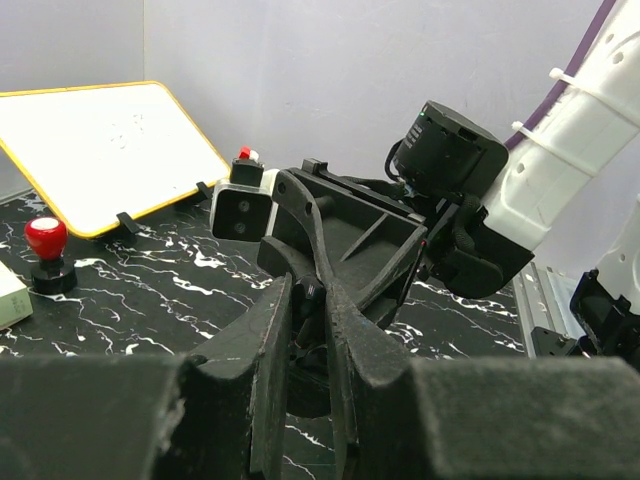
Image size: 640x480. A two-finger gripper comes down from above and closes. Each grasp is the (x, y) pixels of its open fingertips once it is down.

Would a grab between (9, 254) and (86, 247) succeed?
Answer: Yes

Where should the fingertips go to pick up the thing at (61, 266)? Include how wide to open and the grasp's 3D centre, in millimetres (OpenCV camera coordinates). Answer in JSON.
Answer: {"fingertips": [[11, 259], [84, 240]], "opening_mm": 65, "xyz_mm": [-267, 7, 394]}

